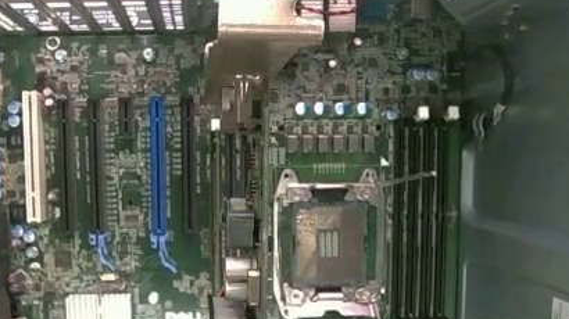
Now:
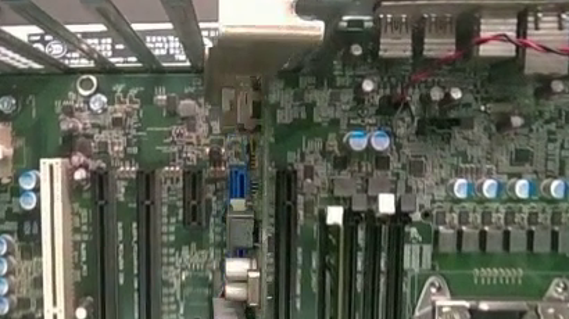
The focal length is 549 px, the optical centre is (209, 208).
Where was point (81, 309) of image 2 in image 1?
[50, 196]
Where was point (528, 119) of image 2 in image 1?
[344, 64]
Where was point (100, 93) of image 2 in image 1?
[62, 49]
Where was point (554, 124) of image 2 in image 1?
[361, 67]
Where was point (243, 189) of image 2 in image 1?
[158, 111]
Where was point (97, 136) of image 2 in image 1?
[60, 78]
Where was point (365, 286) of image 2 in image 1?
[242, 176]
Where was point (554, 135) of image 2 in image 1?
[361, 74]
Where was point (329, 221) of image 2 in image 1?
[212, 128]
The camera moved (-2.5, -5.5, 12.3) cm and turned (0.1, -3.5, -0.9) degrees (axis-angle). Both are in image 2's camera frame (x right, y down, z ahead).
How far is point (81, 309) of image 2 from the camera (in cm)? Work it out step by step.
In image 1: (50, 196)
Lens distortion: small
Without the rotation = (50, 196) rotated by (-0.1, 3.5, 0.9) degrees = (86, 195)
Shift in y = 195 - 309 = -114 px
Pixels from centre = 195 - 208 = -13 px
Depth = (focal length * move down - pixels from centre * move ahead) / shift = (549 * (-5.5) - (-13) * 12.3) / (-114) = (-3019.5 - (-159.9)) / (-114) = -2859.6 / (-114) = 25.1 cm
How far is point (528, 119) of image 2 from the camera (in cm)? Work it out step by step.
In image 1: (344, 64)
Lens distortion: small
Without the rotation = (344, 64) rotated by (-0.1, 3.5, 0.9) degrees = (382, 65)
Shift in x = 382 - 528 = -146 px
Pixels from centre = 382 - 209 = 173 px
Depth = (focal length * move right - pixels from centre * move ahead) / shift = (549 * (-2.5) - 173 * 12.3) / (-146) = (-1372.5 - 2127.9) / (-146) = -3500.4 / (-146) = 24.0 cm
